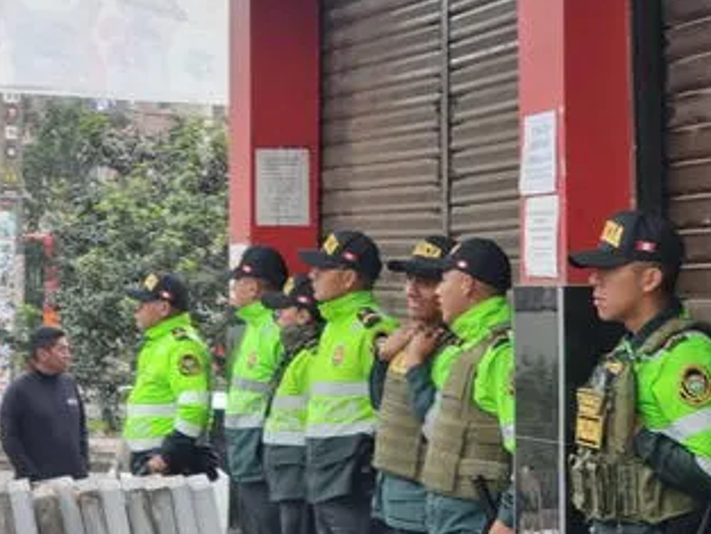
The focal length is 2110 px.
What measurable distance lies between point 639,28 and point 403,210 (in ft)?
9.21

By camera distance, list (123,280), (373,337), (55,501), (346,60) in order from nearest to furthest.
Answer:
(55,501), (373,337), (346,60), (123,280)

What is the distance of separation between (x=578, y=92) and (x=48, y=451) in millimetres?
6292

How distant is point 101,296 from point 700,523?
1334 centimetres

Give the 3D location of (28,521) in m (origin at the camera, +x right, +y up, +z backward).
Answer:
(-0.84, -0.66, -5.46)

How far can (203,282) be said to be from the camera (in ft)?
63.0

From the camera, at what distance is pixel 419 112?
969 centimetres

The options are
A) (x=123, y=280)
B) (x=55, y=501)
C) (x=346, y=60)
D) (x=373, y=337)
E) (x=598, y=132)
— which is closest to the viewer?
(x=55, y=501)

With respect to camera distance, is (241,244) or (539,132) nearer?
(539,132)

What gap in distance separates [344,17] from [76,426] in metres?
3.43

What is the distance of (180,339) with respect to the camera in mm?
10903

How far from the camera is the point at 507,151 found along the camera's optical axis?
8.71 metres

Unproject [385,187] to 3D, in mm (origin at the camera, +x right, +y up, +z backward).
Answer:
(142, 383, -10154)

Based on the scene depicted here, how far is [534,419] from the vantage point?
23.1 feet

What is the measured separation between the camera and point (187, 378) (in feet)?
35.3

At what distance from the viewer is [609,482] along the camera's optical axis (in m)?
6.21

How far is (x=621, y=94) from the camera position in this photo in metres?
7.20

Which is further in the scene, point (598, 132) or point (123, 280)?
point (123, 280)

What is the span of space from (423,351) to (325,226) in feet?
10.6

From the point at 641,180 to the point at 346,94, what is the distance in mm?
3659

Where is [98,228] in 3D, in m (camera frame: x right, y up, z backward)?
(-2.33, 0.35, -19.17)

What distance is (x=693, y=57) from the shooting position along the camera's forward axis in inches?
280
